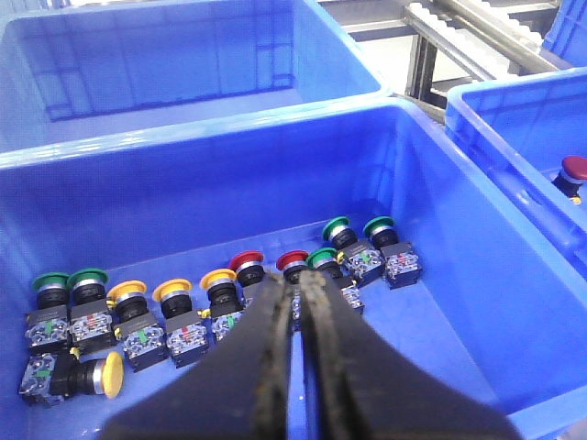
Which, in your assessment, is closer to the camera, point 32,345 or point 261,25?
point 32,345

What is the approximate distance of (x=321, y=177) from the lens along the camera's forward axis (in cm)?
50.6

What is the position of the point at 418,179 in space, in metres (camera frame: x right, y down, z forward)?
(0.128, -0.021, 0.462)

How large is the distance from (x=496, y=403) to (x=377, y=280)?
0.160m

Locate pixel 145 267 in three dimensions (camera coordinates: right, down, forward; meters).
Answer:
(-0.164, 0.075, 0.498)

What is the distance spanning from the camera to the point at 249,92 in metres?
0.769

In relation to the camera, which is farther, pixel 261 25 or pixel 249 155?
pixel 261 25

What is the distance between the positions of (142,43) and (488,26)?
29.42 inches

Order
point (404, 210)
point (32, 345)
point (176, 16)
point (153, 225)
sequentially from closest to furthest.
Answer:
point (32, 345), point (153, 225), point (404, 210), point (176, 16)

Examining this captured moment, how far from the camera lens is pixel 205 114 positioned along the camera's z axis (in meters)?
0.727

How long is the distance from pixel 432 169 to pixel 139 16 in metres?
0.466

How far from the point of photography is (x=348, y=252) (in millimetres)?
492

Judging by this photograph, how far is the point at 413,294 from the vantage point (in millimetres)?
486

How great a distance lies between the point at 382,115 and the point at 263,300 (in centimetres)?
39.6

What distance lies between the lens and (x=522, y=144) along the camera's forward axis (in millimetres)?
576

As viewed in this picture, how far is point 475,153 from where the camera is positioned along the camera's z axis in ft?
1.477

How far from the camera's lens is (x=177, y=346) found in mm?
409

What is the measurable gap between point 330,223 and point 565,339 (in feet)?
0.835

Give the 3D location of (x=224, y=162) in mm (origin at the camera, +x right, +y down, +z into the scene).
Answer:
(-70, -37, 447)

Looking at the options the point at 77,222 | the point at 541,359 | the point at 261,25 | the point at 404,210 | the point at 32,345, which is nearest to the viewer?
the point at 541,359

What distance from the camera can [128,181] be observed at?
42.5cm

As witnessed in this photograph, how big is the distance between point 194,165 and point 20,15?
0.377m

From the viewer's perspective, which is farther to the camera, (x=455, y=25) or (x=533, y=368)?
(x=455, y=25)
